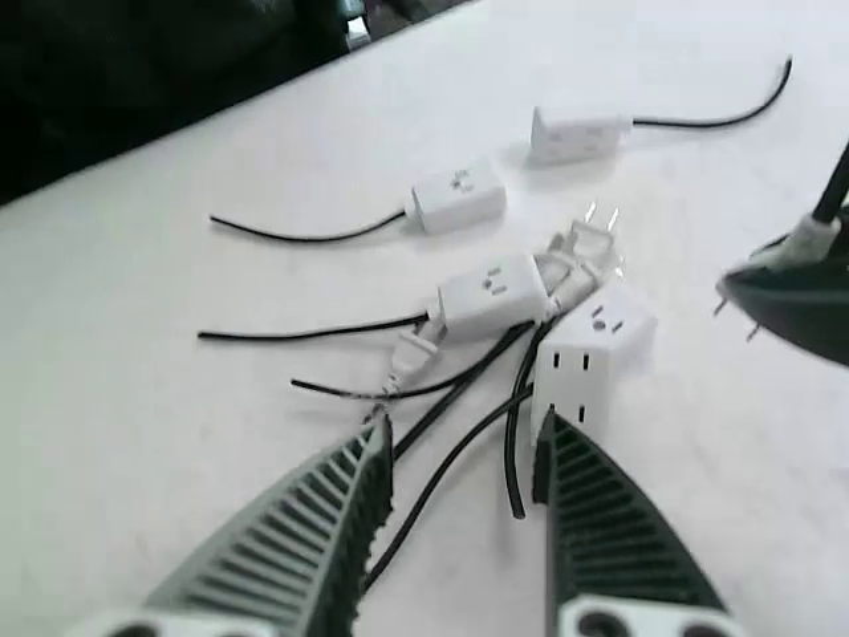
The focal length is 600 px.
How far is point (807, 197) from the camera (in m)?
0.29
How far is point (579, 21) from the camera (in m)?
0.36
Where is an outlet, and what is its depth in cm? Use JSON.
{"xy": [502, 295], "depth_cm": 27.8}
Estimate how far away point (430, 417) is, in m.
0.26
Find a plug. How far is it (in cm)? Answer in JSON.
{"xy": [460, 198], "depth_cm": 30.7}
